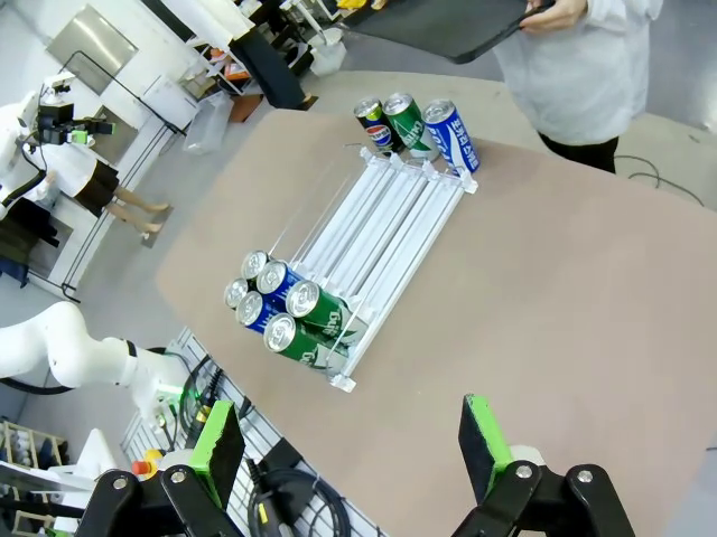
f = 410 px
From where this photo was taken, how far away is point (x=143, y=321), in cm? 263.3
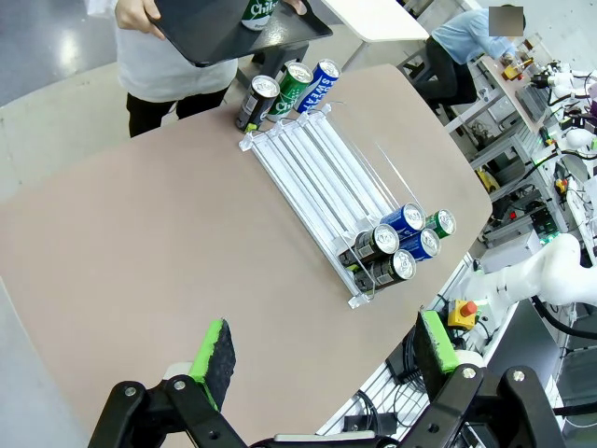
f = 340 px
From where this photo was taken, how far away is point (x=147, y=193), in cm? 51.4
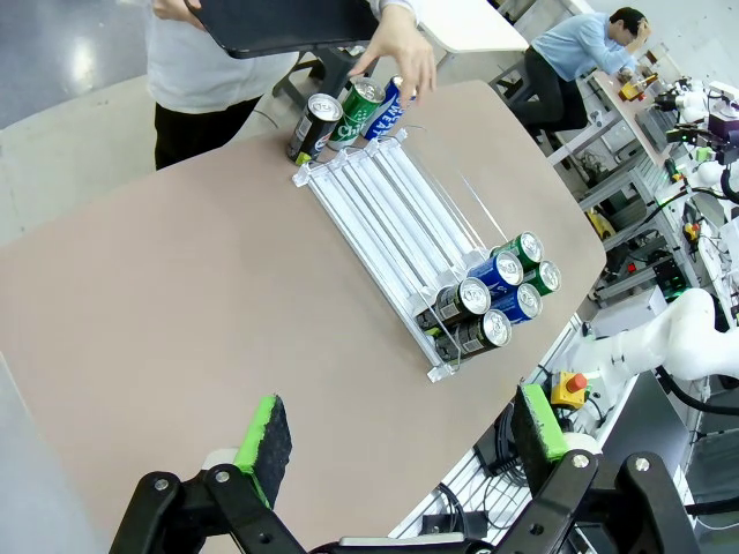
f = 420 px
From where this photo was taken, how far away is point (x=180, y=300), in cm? 48.7
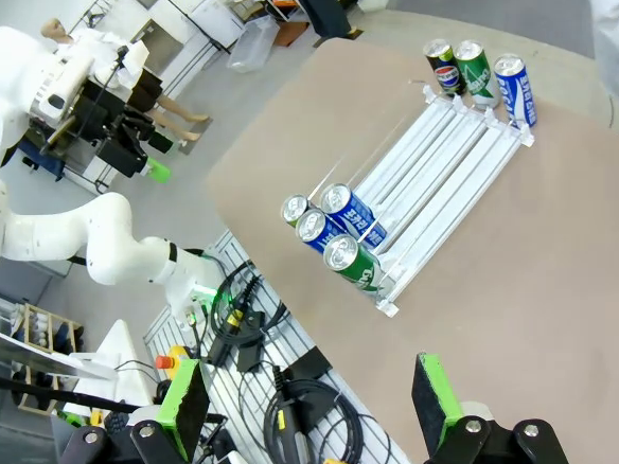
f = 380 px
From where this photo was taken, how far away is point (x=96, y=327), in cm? 296.8
